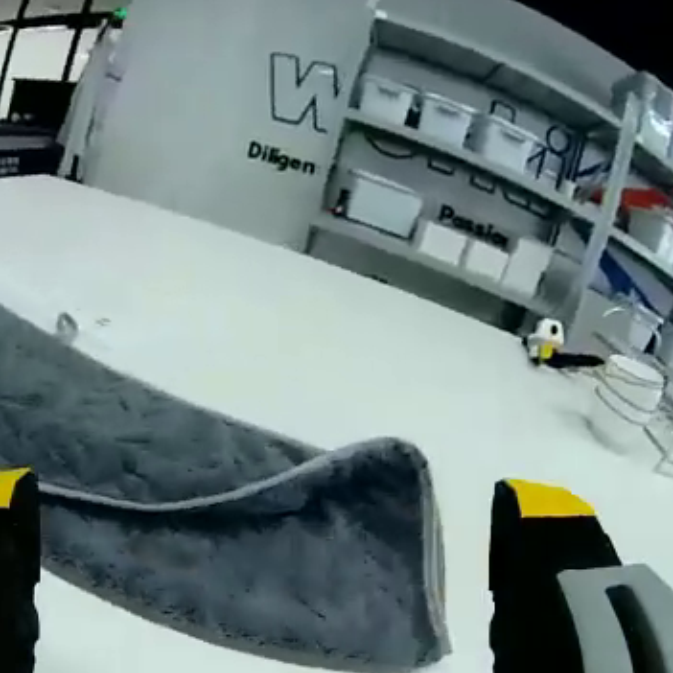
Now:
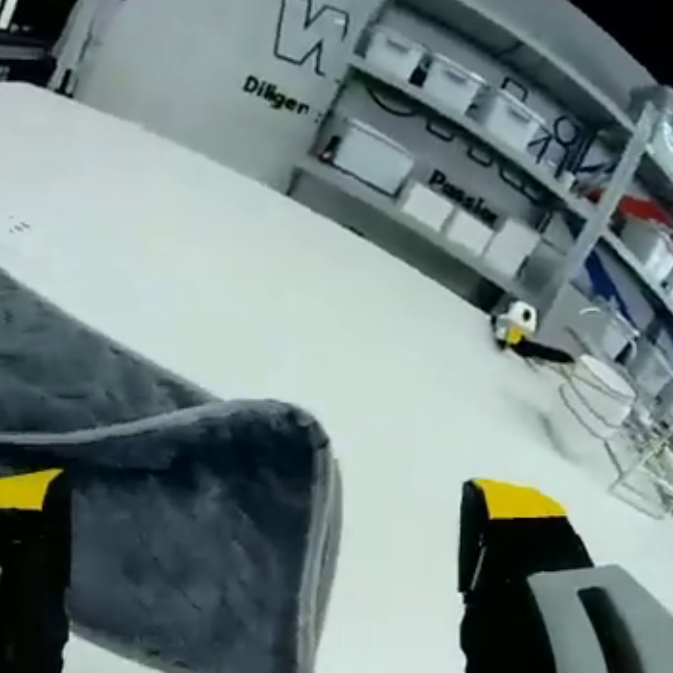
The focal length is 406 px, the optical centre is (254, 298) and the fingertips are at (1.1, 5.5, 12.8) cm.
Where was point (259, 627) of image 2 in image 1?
[402, 618]
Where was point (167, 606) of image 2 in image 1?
[329, 615]
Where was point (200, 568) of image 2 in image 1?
[347, 581]
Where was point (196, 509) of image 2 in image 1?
[331, 535]
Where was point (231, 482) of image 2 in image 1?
[353, 509]
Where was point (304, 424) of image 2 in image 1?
[406, 451]
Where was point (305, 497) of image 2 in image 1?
[415, 509]
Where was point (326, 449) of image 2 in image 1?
[426, 468]
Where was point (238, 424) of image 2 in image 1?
[358, 462]
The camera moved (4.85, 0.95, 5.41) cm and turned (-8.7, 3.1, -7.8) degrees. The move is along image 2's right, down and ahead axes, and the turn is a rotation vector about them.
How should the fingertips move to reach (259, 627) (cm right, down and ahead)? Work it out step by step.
Same point in image 1: (402, 618)
Lens distortion: too large to triangulate
Depth by eye ≈ 14.6 cm
Right of the camera ≈ 0.2 cm
Down from the camera ≈ 15.7 cm
Offset = (right, down, depth) - fingertips = (0.2, 15.7, 14.6) - (1.1, 5.5, 12.8) = (-0.9, 10.2, 1.8) cm
If I closed now, would that point be between the fingertips? no
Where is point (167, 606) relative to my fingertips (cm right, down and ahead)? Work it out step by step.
Same point in image 1: (329, 615)
Lens distortion: too large to triangulate
Depth by eye ≈ 14.2 cm
Right of the camera ≈ -4.0 cm
Down from the camera ≈ 14.0 cm
Offset = (right, down, depth) - fingertips = (-4.0, 14.0, 14.2) - (1.1, 5.5, 12.8) = (-5.1, 8.5, 1.4) cm
If I closed now, would that point be between the fingertips? no
